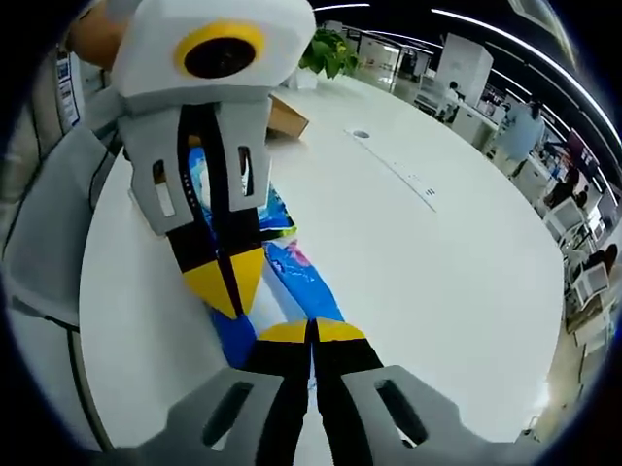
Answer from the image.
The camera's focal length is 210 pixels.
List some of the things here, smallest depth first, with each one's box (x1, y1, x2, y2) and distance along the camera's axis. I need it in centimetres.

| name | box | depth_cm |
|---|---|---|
| brown cardboard box | [189, 96, 309, 147] | 30.7 |
| white chair | [414, 76, 446, 115] | 216.7 |

